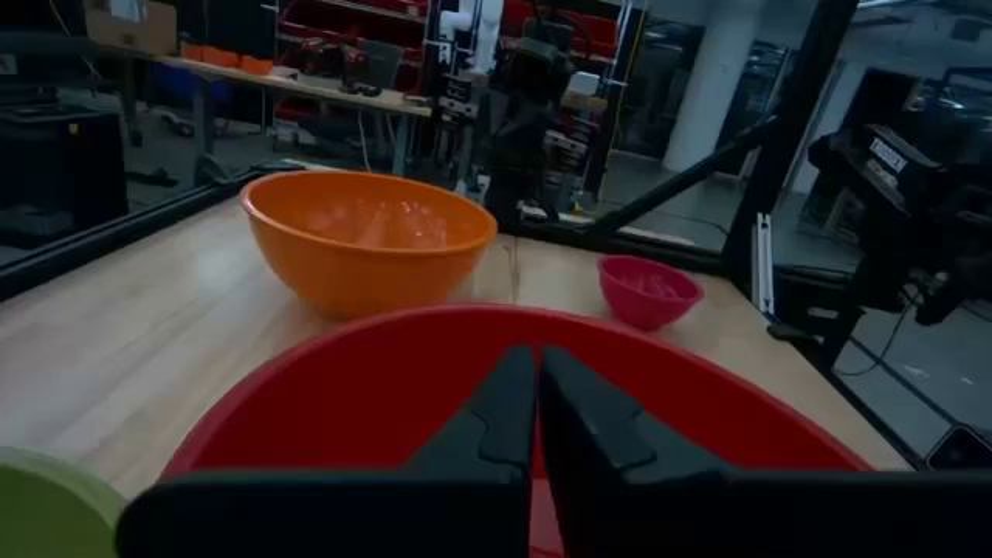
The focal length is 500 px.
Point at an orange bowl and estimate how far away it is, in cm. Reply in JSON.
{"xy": [366, 261], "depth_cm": 36.7}
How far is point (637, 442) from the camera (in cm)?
6.5
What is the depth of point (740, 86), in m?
5.029
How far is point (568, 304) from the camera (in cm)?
58.5
